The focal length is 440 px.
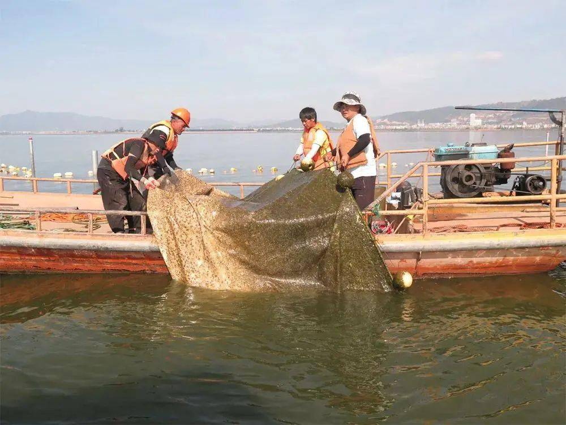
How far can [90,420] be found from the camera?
3.97 metres

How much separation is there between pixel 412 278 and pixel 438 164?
1.74 meters

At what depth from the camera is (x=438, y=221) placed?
8.47m

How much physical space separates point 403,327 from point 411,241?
1.60 meters

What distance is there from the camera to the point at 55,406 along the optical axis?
13.7 ft

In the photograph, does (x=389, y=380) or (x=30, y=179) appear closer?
(x=389, y=380)

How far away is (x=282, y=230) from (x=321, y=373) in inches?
86.7

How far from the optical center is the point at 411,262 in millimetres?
7020

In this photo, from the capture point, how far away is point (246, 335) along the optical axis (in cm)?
543

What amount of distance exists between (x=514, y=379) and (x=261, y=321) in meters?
2.93

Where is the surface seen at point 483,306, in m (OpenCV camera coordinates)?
(2.85, 1.33, 6.29)

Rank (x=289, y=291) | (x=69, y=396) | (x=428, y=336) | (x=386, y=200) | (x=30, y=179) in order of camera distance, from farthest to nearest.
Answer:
(x=30, y=179), (x=386, y=200), (x=289, y=291), (x=428, y=336), (x=69, y=396)

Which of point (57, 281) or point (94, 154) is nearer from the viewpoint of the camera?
point (57, 281)

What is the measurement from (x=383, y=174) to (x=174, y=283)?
2503 centimetres

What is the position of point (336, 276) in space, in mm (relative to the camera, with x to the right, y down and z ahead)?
(762, 907, 6316)

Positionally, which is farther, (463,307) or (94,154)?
(94,154)

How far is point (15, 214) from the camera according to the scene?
10.1 meters

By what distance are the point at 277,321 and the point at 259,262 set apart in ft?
3.32

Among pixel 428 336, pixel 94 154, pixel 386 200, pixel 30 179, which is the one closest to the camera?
pixel 428 336

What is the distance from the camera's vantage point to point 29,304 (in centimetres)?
659

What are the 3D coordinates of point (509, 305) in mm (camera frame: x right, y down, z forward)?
(3228, 1326, 6312)

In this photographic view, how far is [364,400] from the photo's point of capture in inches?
166

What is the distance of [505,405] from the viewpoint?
4.12 m
